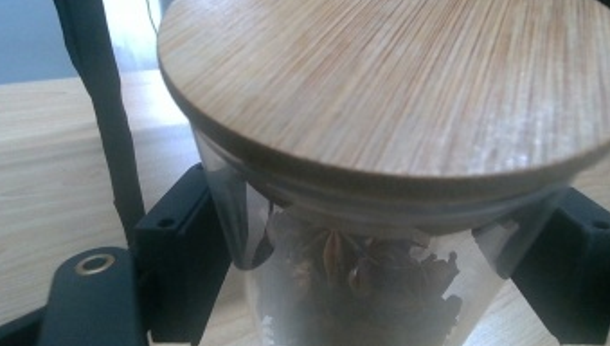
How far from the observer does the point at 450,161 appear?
4.1cm

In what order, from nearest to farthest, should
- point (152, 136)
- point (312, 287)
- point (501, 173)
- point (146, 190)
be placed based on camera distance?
1. point (501, 173)
2. point (312, 287)
3. point (146, 190)
4. point (152, 136)

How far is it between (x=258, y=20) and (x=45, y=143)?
0.329m

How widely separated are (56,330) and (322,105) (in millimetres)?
45

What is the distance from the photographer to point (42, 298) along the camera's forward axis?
8.28 inches

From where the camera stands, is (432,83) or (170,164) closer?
(432,83)

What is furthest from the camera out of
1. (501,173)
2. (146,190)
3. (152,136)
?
(152,136)

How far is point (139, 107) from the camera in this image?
38.5 cm

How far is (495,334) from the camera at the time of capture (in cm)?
21.0

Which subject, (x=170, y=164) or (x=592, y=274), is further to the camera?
(x=170, y=164)

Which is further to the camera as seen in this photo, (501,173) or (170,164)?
(170,164)

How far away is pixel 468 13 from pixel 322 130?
1.56 inches

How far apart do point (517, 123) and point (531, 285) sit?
0.051m

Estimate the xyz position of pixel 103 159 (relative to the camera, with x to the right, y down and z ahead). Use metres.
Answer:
(-0.155, -0.011, 0.310)

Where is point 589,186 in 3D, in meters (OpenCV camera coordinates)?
(0.256, 0.012, 0.335)

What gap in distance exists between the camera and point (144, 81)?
0.434 m

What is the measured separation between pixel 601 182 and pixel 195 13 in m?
0.404

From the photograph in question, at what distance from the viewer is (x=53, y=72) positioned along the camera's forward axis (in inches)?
63.60

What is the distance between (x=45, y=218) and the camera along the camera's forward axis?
10.05 inches

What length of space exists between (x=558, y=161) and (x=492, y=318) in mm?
212

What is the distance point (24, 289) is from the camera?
214mm

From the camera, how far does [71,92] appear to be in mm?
397

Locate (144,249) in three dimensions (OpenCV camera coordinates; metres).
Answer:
(-0.027, 0.013, 0.069)
